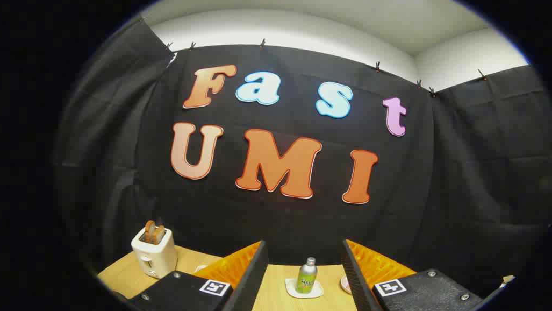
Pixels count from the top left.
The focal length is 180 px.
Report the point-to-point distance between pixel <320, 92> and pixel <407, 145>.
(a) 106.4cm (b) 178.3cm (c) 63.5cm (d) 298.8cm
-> c
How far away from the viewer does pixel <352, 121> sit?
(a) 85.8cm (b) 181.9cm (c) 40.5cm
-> a
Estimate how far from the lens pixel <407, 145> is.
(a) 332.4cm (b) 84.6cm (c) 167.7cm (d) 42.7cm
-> b
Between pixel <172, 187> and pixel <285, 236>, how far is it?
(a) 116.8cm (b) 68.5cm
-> b
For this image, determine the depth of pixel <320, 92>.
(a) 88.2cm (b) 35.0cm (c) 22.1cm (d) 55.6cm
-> a
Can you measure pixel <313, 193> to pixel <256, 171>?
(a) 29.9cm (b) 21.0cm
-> a
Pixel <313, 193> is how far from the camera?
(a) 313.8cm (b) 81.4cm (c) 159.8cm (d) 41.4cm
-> b
